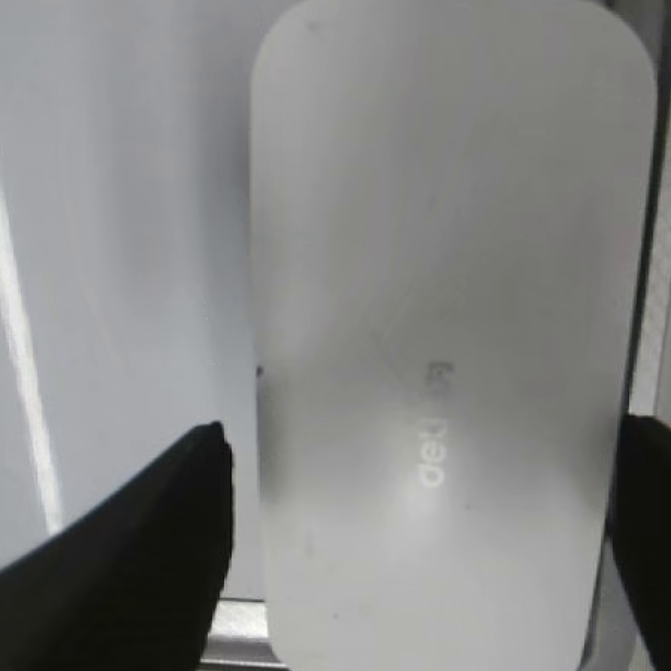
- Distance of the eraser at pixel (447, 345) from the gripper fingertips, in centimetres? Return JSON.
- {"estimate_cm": 2.2}
